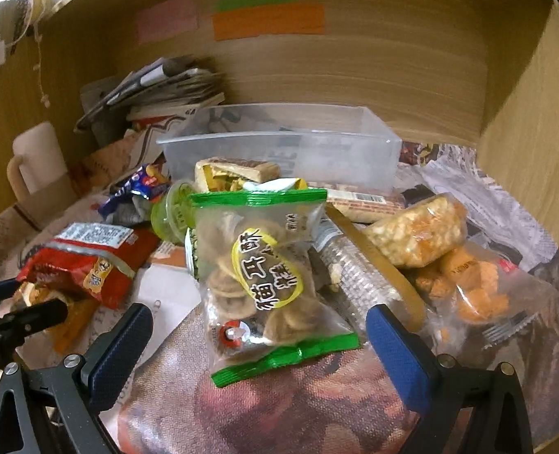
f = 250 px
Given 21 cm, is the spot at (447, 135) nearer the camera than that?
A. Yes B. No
B.
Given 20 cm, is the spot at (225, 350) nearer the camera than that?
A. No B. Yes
B.
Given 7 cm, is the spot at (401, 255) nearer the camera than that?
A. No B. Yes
A.
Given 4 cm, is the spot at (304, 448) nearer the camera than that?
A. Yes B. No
B.
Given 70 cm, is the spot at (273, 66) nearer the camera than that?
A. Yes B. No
A.
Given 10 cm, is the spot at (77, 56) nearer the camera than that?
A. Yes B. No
B.
